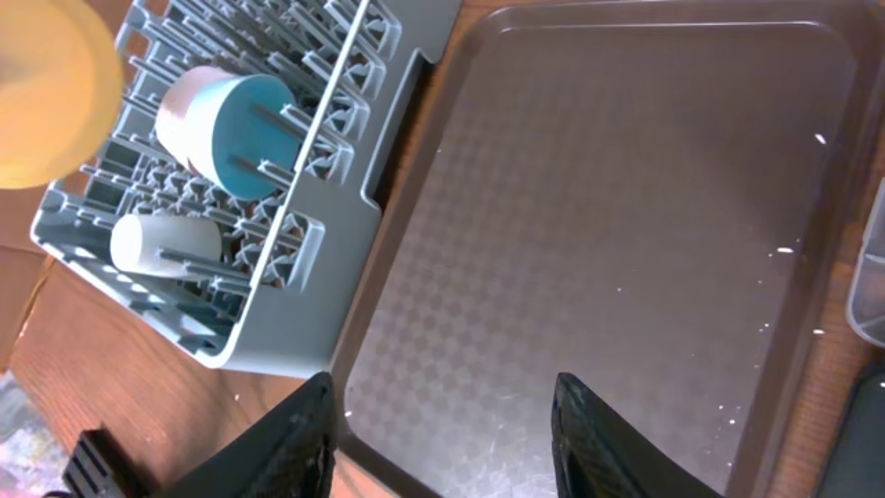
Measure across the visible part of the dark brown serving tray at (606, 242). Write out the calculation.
Physical size ≈ 31.8 cm
Opposite edges: (375, 248), (834, 248)
Size in pixels = 834 - 375 = 459 px
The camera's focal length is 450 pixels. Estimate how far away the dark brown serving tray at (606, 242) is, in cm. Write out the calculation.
Distance from the camera = focal length × physical size / size in pixels = 450 × 31.8 / 459 = 31.2 cm
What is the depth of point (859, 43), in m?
0.26
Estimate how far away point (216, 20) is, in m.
0.52
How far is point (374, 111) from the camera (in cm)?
38.6
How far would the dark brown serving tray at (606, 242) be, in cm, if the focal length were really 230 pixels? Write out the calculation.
Distance from the camera = focal length × physical size / size in pixels = 230 × 31.8 / 459 = 15.9 cm
